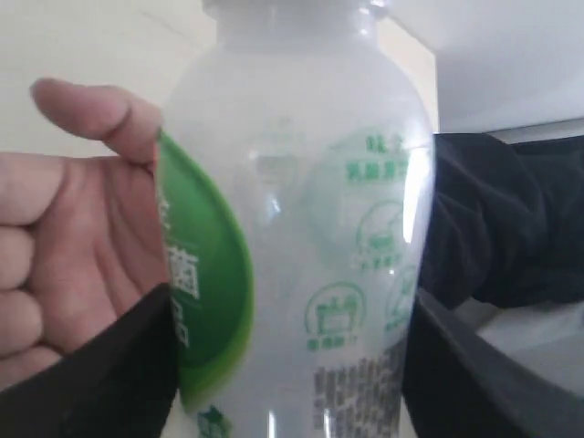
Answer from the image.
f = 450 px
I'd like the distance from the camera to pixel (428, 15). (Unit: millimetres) about 570 mm
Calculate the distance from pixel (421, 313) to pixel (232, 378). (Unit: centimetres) about 4.3 cm
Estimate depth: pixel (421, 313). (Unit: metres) about 0.101 m
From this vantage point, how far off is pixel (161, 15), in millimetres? about 290 mm
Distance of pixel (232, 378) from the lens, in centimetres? about 8.8 cm
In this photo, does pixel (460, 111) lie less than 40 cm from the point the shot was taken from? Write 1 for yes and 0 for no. 0
